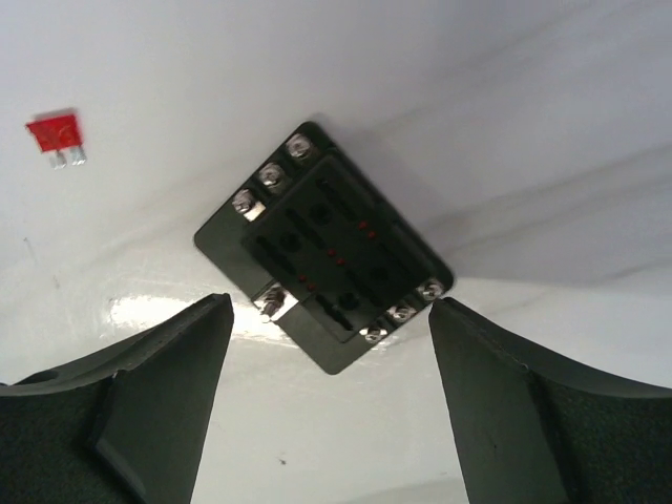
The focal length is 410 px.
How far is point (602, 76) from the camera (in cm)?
13.7
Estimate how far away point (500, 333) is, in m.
0.104
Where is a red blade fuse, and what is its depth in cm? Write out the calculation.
Pixel: (57, 135)
Endpoints: (50, 116), (63, 167)
Size in pixels = sqrt((63 - 50)**2 + (167 - 116)**2) = 53 px
Actual size ~ 2.0 cm
Depth = focal length * actual size / size in pixels = 410 * 2.0 / 53 = 15.5 cm
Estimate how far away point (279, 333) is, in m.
0.185
